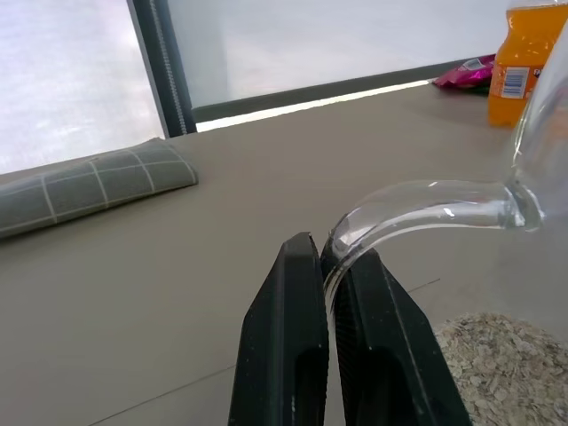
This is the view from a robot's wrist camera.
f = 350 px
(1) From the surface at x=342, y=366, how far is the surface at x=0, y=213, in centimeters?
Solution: Approximately 32.3 cm
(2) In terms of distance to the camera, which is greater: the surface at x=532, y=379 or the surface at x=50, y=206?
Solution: The surface at x=50, y=206
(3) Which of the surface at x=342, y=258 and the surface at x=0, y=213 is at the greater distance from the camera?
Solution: The surface at x=0, y=213
